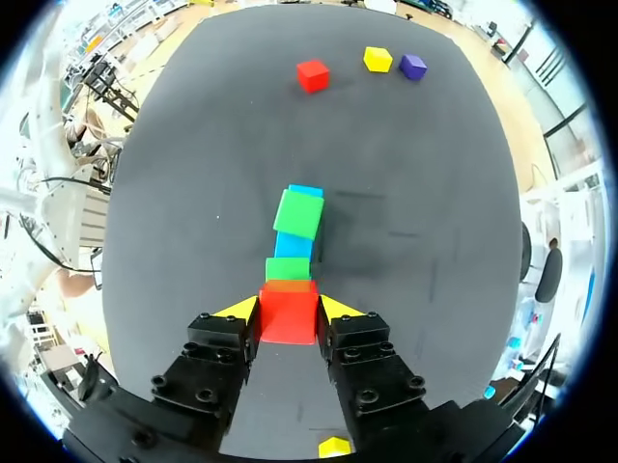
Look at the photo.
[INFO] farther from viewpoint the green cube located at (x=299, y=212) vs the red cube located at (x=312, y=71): the red cube
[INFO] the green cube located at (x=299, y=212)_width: 1.1 inches
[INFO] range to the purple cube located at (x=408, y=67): 7.7 inches
